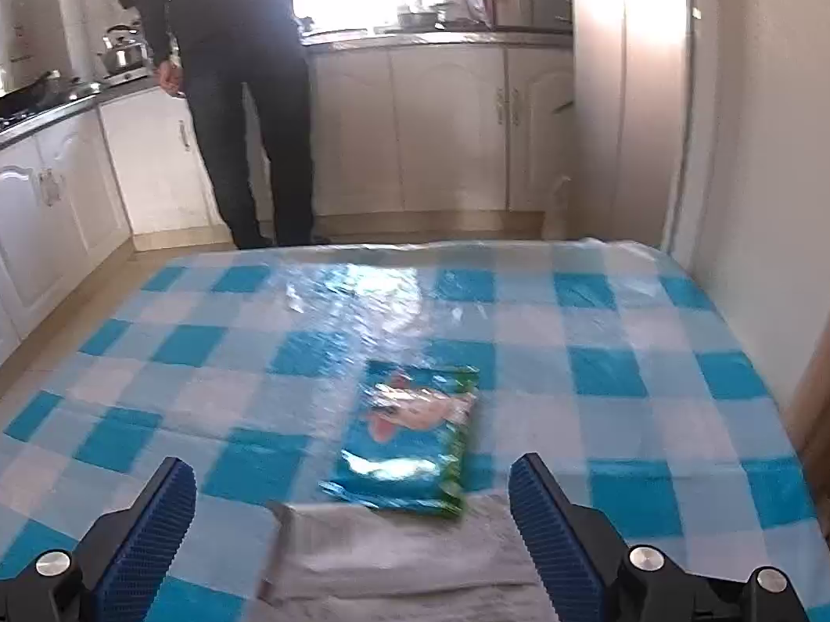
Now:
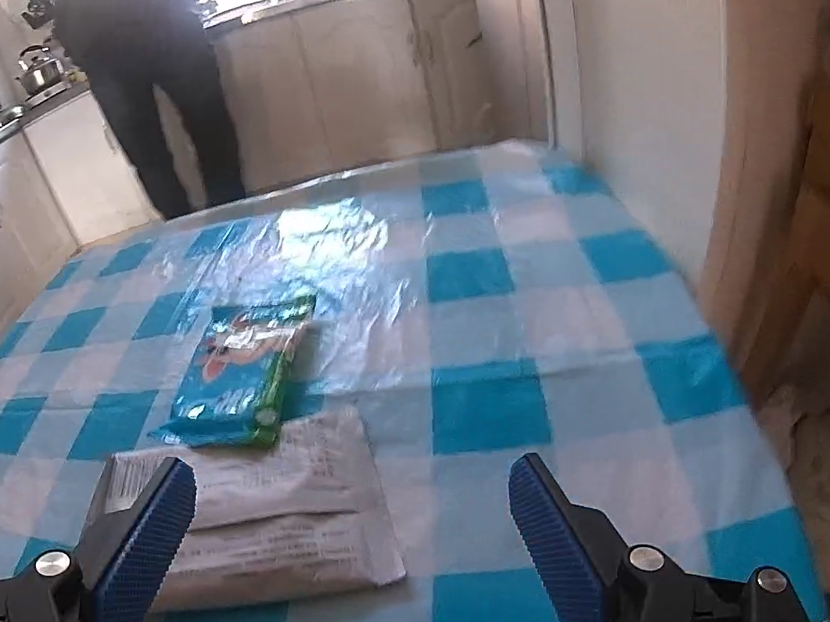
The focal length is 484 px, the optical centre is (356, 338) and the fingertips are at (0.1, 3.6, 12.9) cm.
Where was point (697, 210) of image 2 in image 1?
[797, 345]
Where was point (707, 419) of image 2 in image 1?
[790, 527]
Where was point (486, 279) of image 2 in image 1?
[621, 380]
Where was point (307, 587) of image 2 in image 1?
out of view
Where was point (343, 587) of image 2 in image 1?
out of view
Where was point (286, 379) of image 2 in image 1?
[463, 451]
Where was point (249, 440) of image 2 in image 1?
[437, 510]
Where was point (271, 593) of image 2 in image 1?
out of view
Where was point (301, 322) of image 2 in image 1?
[467, 395]
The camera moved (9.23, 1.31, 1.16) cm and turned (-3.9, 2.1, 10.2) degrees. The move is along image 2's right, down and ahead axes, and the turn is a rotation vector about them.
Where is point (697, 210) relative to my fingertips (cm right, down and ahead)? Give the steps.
In image 1: (797, 345)
Lens distortion: too large to triangulate
Depth ~ 23.7 cm
Right of the camera ~ 21.2 cm
Down from the camera ~ -8.0 cm
From the fingertips = (right, down, depth) - fingertips = (21.2, -8.0, 23.7) - (0.1, 3.6, 12.9) = (21.1, -11.6, 10.8) cm
Between the fingers? no
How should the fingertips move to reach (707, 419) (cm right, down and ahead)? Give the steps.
In image 1: (790, 527)
Lens distortion: too large to triangulate
Depth ~ 17.4 cm
Right of the camera ~ 15.9 cm
Down from the camera ~ 3.7 cm
From the fingertips = (right, down, depth) - fingertips = (15.9, 3.7, 17.4) - (0.1, 3.6, 12.9) = (15.8, 0.1, 4.5) cm
Between the fingers? no
